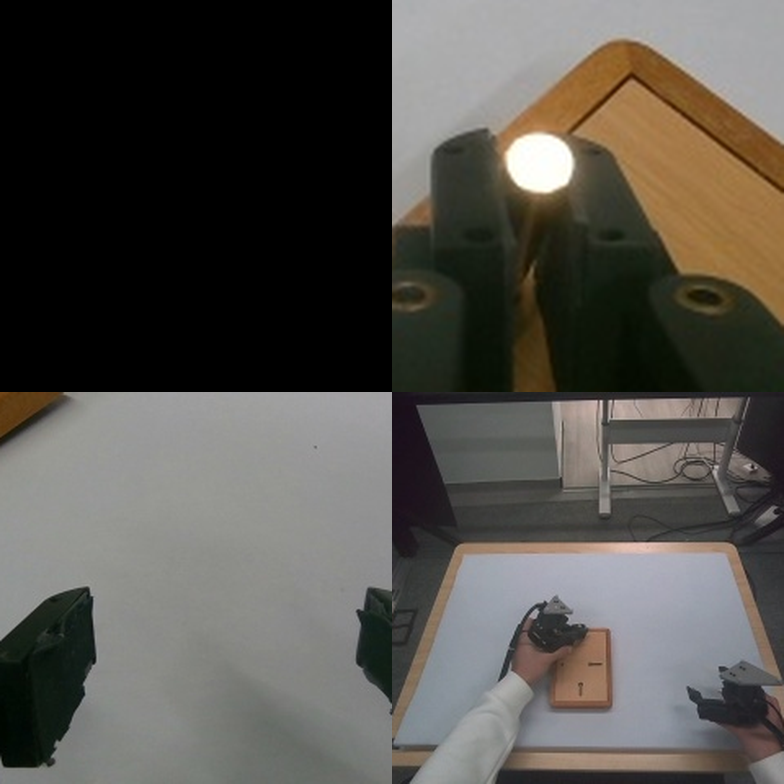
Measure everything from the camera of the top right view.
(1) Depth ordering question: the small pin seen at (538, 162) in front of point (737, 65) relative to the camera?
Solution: Yes
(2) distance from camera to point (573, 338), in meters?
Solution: It's roughly 0.084 m from the lens.
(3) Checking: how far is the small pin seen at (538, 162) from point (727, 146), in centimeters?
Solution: Straight line: 6.5 cm.
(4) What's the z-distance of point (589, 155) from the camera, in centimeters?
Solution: 10.4 cm or so.
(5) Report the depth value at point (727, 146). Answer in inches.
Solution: Around 6.0 in.
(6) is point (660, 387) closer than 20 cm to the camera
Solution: Yes
